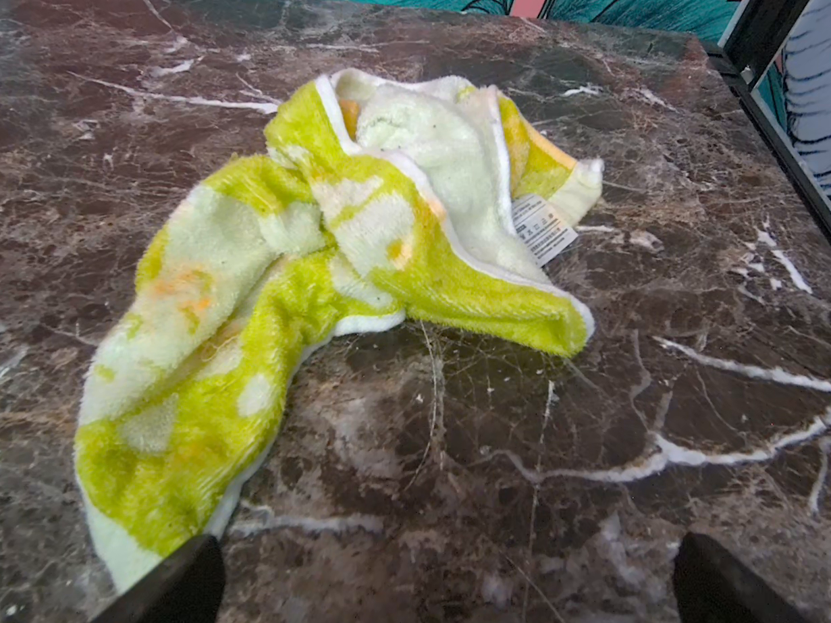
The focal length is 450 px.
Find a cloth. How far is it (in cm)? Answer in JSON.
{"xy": [336, 235], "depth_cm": 17.0}
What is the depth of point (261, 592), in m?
0.136
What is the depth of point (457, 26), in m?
0.336
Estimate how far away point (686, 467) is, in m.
0.167
